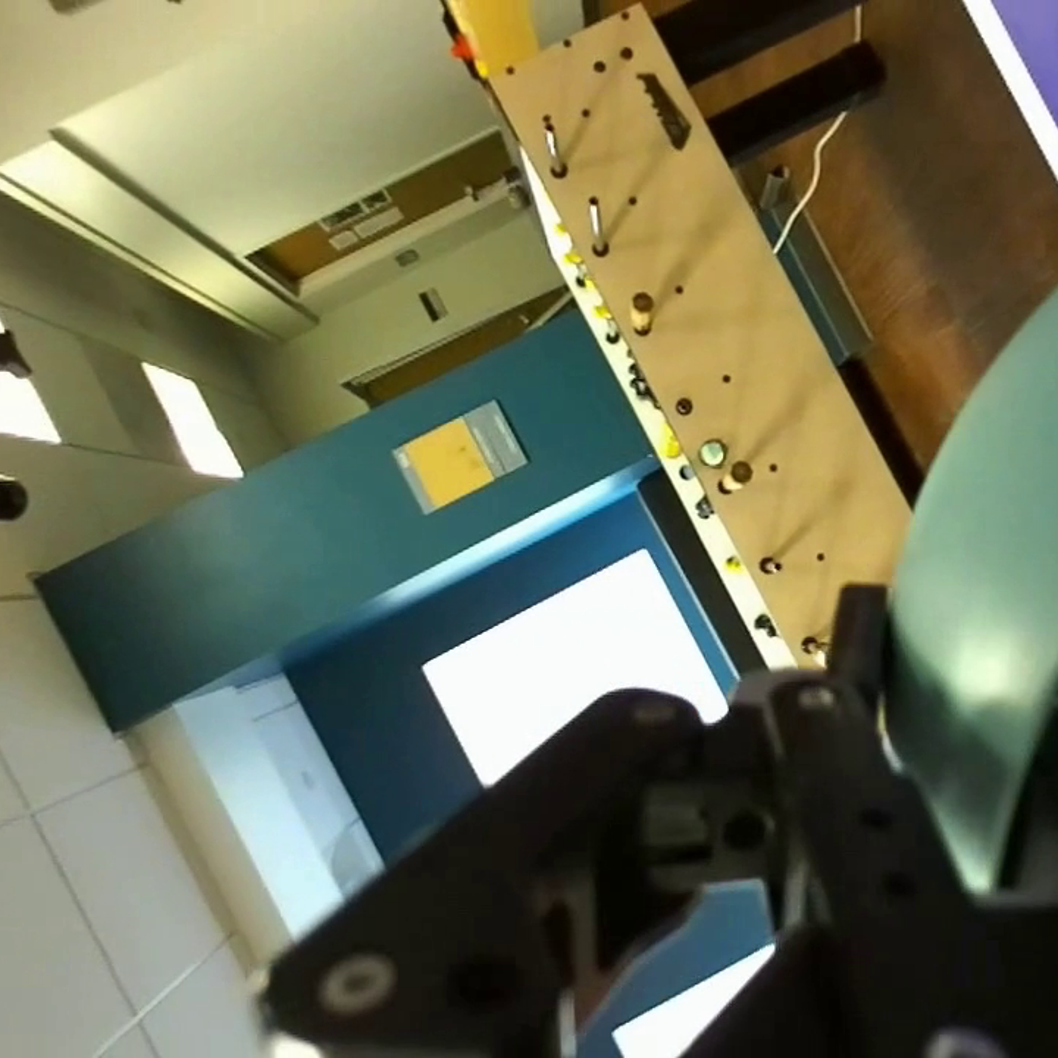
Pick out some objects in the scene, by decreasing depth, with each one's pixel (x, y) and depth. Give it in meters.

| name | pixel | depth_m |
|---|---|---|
| white monitor screen | [509, 688] | 4.272 |
| yellow sticker sign | [456, 459] | 3.706 |
| wooden pegboard | [660, 224] | 2.053 |

